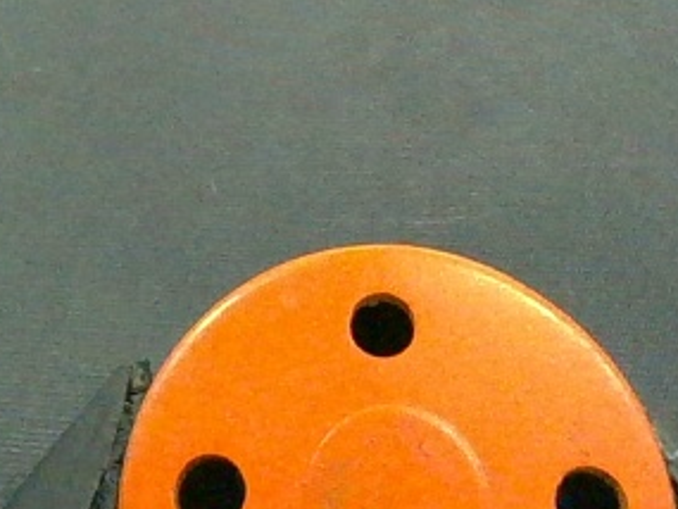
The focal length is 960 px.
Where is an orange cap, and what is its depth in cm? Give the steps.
Location: (393, 476)
Endpoints: (127, 462), (662, 462)
Span in the image = 662 - 127 = 535 px
Real span ≈ 4.2 cm
Distance from the camera = focal length * real span / span in the image = 960 * 4.2 / 535 = 7.5 cm
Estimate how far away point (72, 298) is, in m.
0.352
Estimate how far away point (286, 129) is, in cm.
40.3
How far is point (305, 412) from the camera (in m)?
0.076
